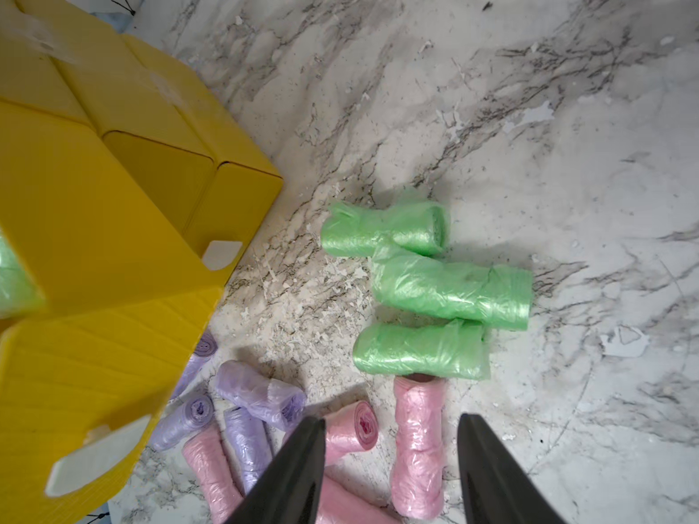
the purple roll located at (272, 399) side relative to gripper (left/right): Left
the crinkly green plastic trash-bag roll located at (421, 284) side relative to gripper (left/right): Right
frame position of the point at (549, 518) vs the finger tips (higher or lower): Lower
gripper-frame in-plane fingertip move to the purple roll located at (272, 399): 10.8 cm left and 14.9 cm down
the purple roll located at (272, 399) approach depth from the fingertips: 14.0 cm
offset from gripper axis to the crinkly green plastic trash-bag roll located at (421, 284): 2.6 cm right and 2.1 cm down
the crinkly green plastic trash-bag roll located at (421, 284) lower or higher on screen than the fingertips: Higher
